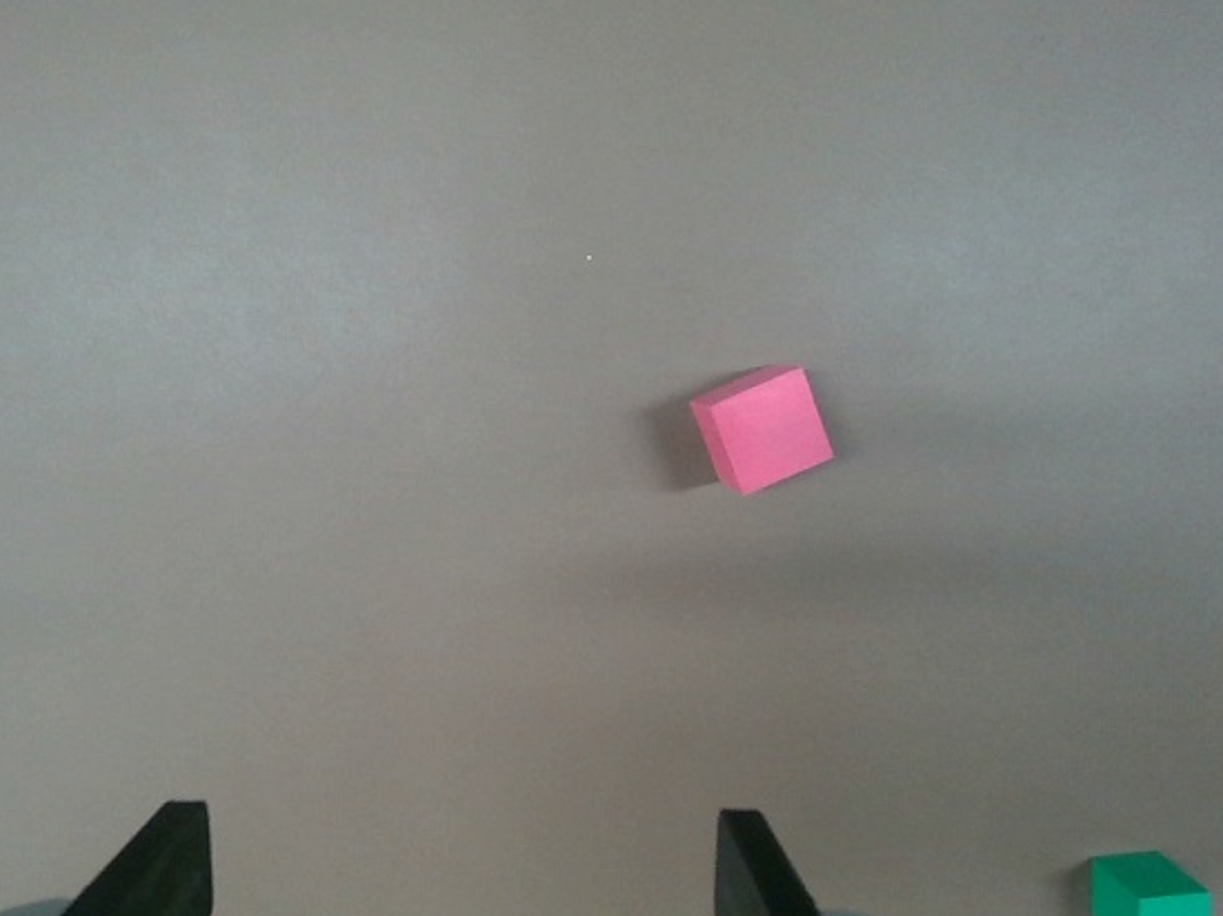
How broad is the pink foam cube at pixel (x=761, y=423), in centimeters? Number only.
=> 6.6
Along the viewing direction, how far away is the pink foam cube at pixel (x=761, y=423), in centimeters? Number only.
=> 51.5
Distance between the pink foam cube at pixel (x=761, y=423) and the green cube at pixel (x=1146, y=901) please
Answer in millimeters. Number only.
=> 437
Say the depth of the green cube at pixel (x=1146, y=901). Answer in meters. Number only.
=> 0.590
